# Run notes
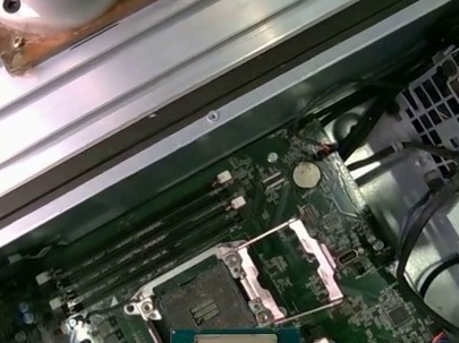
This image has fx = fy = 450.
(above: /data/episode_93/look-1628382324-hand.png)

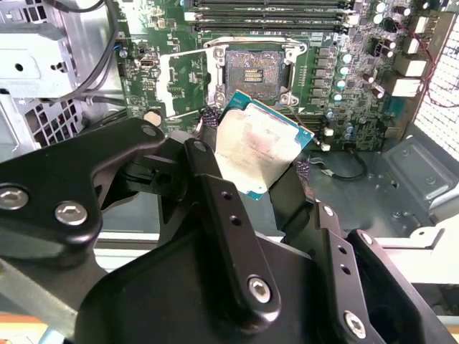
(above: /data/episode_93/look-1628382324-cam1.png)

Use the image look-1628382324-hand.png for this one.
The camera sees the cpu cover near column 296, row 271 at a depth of 32.7 centimeters.
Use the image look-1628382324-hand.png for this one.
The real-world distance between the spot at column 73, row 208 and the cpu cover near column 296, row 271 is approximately 19.0 centimeters.
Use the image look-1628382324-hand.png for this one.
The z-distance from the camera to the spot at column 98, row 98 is 36.3 centimeters.
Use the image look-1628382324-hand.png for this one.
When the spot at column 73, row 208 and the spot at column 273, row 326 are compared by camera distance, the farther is the spot at column 273, row 326.
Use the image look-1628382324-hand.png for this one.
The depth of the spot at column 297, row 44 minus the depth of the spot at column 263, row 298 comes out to -12.2 centimeters.
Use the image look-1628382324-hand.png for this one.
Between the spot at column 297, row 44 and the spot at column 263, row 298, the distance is 18.8 centimeters.
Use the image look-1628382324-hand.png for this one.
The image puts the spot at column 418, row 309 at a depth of 32.6 centimeters.
